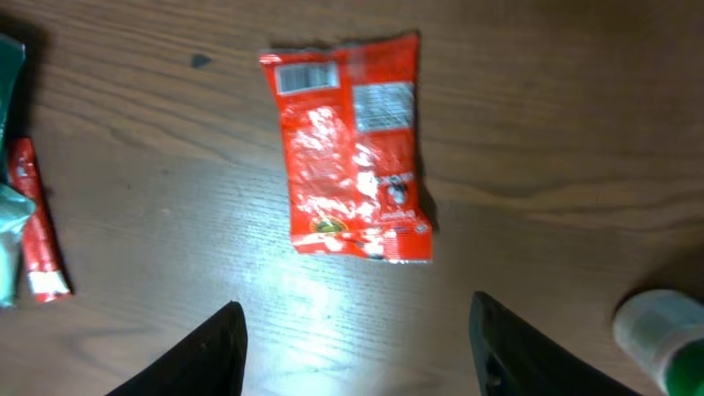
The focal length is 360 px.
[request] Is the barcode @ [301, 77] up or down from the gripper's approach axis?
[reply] up
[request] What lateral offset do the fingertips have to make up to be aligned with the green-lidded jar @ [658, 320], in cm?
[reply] right 23.8
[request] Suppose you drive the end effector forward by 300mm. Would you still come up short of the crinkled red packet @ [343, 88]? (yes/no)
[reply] No
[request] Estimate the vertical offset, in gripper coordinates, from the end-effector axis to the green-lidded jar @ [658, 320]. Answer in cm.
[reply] down 12.9
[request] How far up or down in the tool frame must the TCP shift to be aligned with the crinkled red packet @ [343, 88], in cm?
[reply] up 3.6
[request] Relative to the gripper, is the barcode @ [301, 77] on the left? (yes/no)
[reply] Yes
